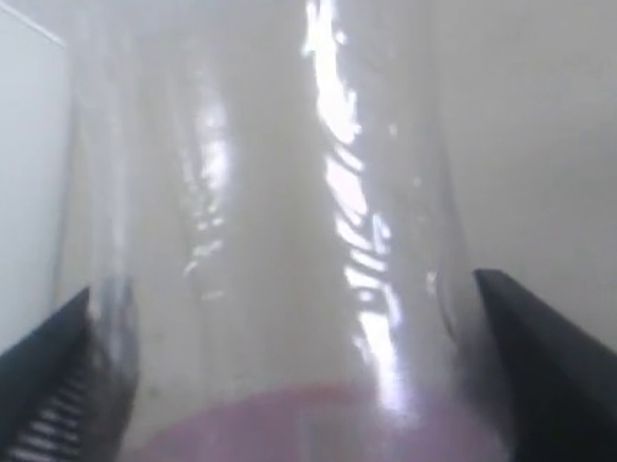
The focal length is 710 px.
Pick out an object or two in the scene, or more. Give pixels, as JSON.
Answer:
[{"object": "red-label bottle", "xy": [267, 231]}]

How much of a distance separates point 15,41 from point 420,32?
34.1 cm

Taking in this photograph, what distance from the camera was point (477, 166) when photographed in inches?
18.16

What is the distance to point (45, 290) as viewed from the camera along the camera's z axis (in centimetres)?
60.2

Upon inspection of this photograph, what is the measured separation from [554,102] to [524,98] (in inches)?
0.75

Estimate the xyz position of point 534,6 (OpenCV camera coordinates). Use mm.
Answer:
(152, -152, 475)

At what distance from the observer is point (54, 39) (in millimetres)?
606

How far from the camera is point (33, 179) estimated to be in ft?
1.962

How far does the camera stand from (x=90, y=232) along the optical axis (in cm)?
58.7

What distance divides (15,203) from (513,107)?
394 millimetres

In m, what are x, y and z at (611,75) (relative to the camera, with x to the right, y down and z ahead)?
(0.188, -0.097, 0.441)

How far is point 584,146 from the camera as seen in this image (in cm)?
43.7

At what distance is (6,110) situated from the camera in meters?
0.576

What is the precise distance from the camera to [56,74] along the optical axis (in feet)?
2.080
